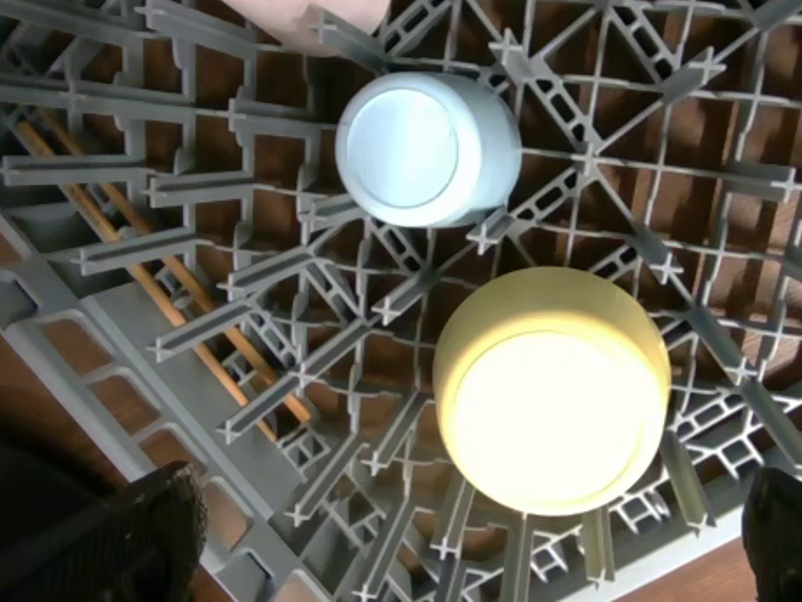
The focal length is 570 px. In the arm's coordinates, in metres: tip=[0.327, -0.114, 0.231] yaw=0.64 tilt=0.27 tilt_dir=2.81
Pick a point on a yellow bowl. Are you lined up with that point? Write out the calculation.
Yellow bowl: at (551, 363)
Spot straight below the gripper: (528, 288)
Error right in the image ≈ 0.011 m
Error up in the image ≈ -0.027 m
Image right, in the arm's axes = (cos(yaw), sin(yaw)) = (cos(0.64), sin(0.64)) = (0.802, 0.597)
Image up, in the arm's axes = (-sin(yaw), cos(yaw)) = (-0.597, 0.802)
Move = error right · image right + error up · image up = 0.011 · (0.802, 0.597) + (-0.027) · (-0.597, 0.802) = (0.025, -0.015) m
Target = tip + move = (0.327, -0.114) + (0.025, -0.015) = (0.352, -0.129) m
Length of the move = √(0.025² + (-0.015)²) = 0.029 m
Lined up (within 0.02 m)? 0.029 ≥ 0.02, so no
